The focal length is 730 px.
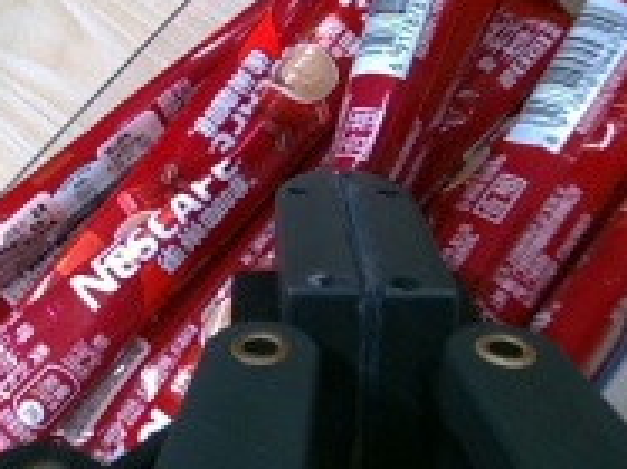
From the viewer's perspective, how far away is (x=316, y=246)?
0.086m

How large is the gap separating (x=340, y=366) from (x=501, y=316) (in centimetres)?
5.5

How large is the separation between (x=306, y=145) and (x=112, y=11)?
0.179 metres

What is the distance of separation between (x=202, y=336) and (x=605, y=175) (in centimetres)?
7.8

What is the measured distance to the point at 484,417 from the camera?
0.064 m

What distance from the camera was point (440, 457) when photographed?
7.8 cm

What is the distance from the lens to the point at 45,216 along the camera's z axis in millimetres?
154

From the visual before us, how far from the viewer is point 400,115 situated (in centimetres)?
13.9

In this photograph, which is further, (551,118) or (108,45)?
(108,45)

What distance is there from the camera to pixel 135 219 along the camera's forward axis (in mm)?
146

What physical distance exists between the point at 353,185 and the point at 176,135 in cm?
6.8

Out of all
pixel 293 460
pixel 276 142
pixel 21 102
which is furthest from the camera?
pixel 21 102

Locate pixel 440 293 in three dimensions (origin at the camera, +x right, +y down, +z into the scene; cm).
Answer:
(1.3, 0.6, 7.7)

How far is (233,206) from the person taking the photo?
0.472 ft

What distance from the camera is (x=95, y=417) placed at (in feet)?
0.477

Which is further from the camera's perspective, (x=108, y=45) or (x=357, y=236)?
(x=108, y=45)

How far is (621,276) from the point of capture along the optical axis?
0.118 meters

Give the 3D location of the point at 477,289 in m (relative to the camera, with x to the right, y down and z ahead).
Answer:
(0.028, 0.009, 0.127)

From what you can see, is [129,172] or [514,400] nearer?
[514,400]

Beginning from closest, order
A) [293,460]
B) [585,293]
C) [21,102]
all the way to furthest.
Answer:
[293,460], [585,293], [21,102]

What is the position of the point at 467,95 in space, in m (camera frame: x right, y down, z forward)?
(0.031, -0.029, 0.150)

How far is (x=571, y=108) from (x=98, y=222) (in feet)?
0.312
